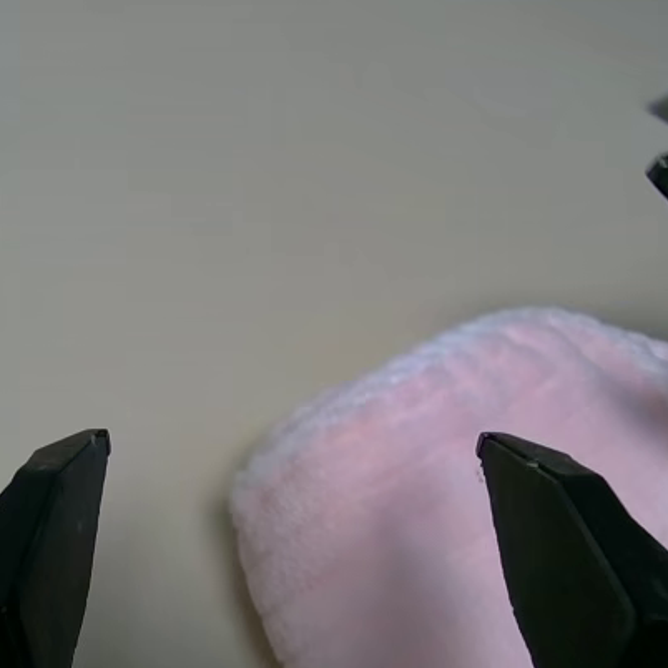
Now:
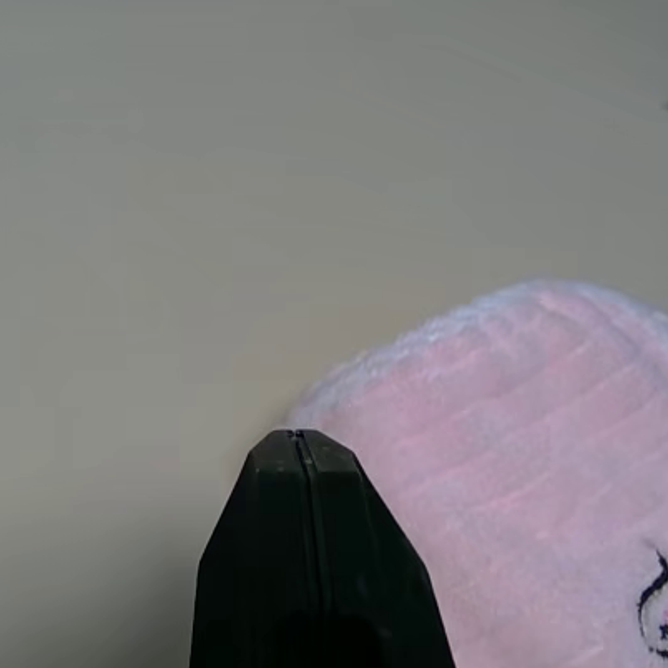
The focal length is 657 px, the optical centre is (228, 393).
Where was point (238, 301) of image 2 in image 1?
[203, 328]
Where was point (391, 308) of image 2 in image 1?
[362, 331]
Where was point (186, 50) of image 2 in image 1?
[153, 57]
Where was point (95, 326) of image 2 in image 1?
[54, 359]
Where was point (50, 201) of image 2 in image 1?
[9, 224]
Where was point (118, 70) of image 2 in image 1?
[82, 80]
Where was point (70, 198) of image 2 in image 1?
[30, 220]
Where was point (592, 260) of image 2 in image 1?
[569, 273]
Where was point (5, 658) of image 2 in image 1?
out of view
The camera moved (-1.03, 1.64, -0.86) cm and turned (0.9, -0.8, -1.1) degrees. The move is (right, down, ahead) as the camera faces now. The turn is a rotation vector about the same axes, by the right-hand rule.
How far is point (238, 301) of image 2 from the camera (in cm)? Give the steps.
In image 1: (203, 328)
Lens distortion: small
Without the rotation = (203, 328) rotated by (-0.9, 0.8, 1.1) degrees = (213, 338)
Disparity in y = 338 - 301 = 37 px
Pixels from centre = 338 - 393 = -55 px
Depth = (focal length × move down - pixels from centre × move ahead) / disparity = (657 × 1.64 - (-55) × (-0.86)) / 37 = (1077.48 - 47.3) / 37 = 1030.18 / 37 = 27.8 cm
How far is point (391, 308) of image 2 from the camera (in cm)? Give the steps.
In image 1: (362, 331)
Lens distortion: small
Without the rotation = (362, 331) rotated by (-0.9, 0.8, 1.1) degrees = (372, 344)
Disparity in y = 344 - 308 = 36 px
Pixels from centre = 344 - 393 = -49 px
Depth = (focal length × move down - pixels from centre × move ahead) / disparity = (657 × 1.64 - (-49) × (-0.86)) / 36 = (1077.48 - 42.14) / 36 = 1035.34 / 36 = 28.8 cm
